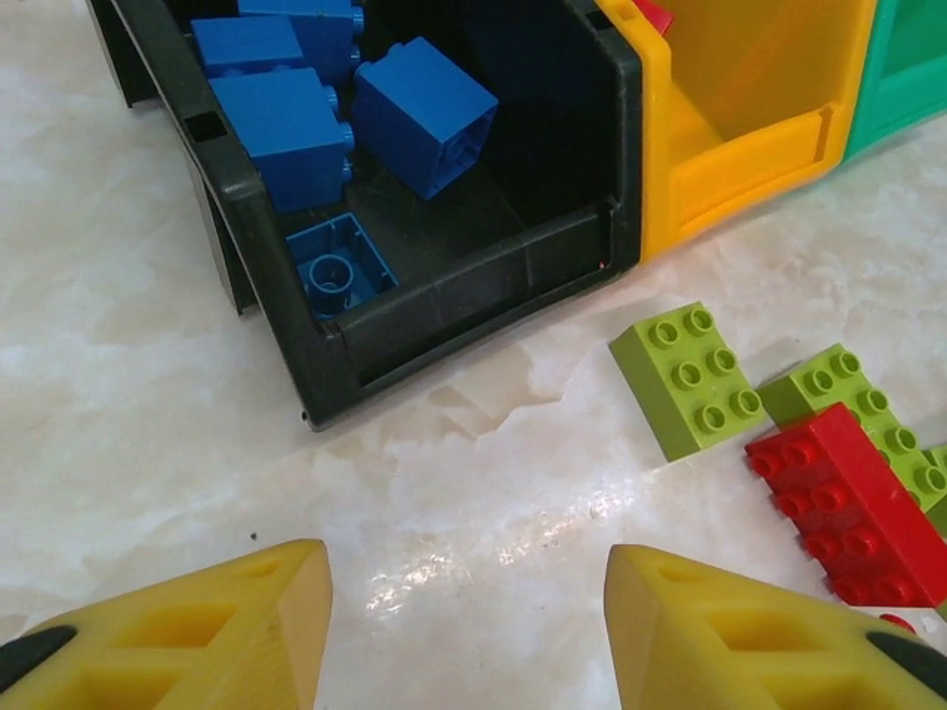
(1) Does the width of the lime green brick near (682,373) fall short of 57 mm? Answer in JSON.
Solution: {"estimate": true}
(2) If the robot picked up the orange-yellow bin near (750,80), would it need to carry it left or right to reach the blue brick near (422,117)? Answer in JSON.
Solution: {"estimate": "left"}
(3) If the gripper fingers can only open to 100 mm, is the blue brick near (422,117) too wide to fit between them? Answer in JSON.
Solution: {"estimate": false}
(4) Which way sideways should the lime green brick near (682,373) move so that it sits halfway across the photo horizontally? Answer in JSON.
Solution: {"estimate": "left"}
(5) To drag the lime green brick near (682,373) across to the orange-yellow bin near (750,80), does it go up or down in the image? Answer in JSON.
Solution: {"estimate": "up"}
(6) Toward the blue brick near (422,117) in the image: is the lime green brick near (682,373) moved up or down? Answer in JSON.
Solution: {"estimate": "up"}
